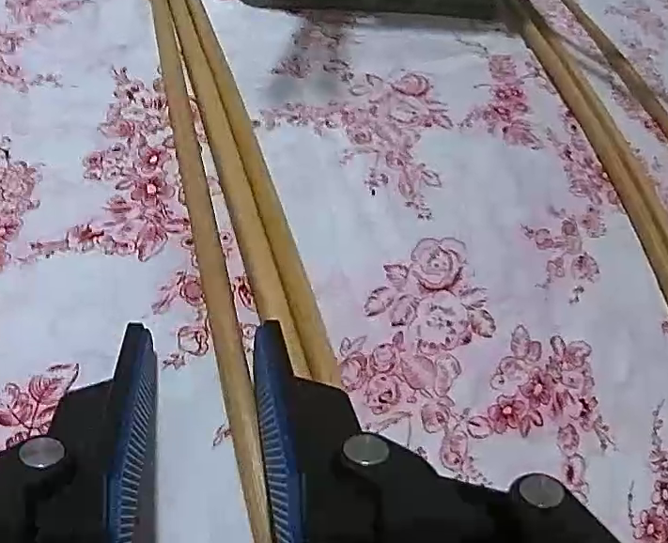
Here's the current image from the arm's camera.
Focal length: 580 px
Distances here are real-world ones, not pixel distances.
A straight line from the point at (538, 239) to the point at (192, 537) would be 0.137 m long.
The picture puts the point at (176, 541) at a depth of 0.109 m.
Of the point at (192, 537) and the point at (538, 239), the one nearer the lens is the point at (192, 537).
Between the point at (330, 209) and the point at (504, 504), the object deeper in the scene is the point at (330, 209).
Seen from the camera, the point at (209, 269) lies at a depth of 0.145 m.
